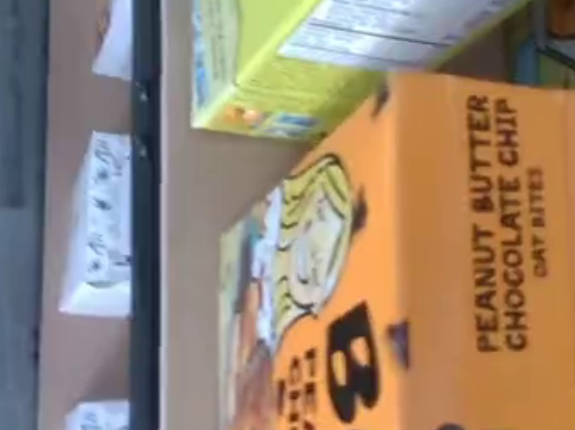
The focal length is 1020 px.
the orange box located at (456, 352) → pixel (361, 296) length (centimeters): 2
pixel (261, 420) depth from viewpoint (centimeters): 25
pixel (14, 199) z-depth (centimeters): 103
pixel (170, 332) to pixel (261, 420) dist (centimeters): 7
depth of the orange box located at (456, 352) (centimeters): 18
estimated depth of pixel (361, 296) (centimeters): 19
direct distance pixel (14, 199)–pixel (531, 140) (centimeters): 90
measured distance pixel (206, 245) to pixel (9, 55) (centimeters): 81
